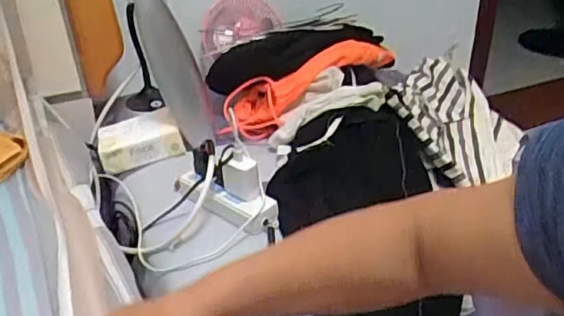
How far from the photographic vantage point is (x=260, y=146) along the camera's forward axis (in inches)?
40.38

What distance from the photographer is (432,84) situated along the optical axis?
1110 millimetres

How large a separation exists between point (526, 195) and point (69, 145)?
0.878 meters

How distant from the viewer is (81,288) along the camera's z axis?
0.652 metres

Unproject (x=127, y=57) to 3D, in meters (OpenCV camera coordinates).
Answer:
(-0.300, -0.196, 1.102)

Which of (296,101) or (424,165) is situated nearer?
(424,165)

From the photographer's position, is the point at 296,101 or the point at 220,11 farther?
the point at 220,11

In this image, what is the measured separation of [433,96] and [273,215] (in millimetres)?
464

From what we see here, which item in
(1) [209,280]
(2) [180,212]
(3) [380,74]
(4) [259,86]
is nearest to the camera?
(1) [209,280]

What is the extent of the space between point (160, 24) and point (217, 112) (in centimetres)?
19.5

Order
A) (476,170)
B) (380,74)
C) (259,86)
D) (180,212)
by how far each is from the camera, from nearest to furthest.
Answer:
(180,212), (476,170), (259,86), (380,74)

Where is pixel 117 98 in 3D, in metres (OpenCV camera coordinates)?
(-0.334, -0.121, 1.151)

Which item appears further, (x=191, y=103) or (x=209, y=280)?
(x=191, y=103)

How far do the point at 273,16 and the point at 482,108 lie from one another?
0.523 m

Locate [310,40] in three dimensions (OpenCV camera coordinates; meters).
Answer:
(0.058, -0.238, 1.143)

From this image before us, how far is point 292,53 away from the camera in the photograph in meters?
1.135

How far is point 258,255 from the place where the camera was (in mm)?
444

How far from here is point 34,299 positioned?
60.0 cm

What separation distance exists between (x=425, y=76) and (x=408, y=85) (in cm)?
6.2

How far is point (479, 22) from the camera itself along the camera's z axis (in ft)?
5.717

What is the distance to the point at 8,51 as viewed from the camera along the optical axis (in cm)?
89.2

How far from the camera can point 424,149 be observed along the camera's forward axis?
0.880 metres

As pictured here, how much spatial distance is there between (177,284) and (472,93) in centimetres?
68.2
